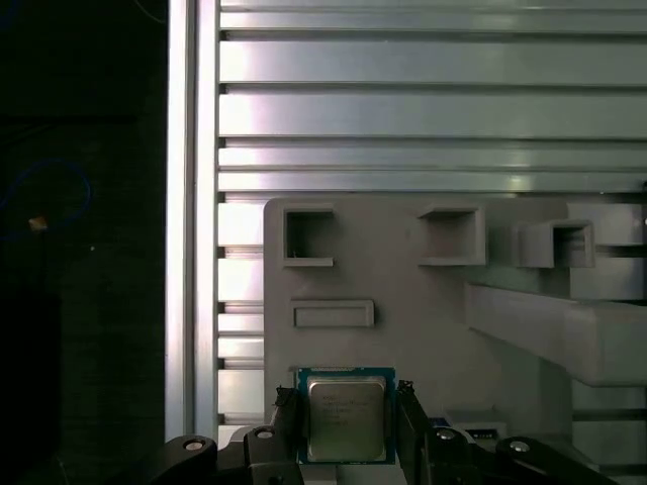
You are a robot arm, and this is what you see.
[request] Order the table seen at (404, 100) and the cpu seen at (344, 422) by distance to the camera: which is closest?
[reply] the cpu
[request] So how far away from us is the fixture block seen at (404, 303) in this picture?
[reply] 28 centimeters
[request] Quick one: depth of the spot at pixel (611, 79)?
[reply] 30 centimeters
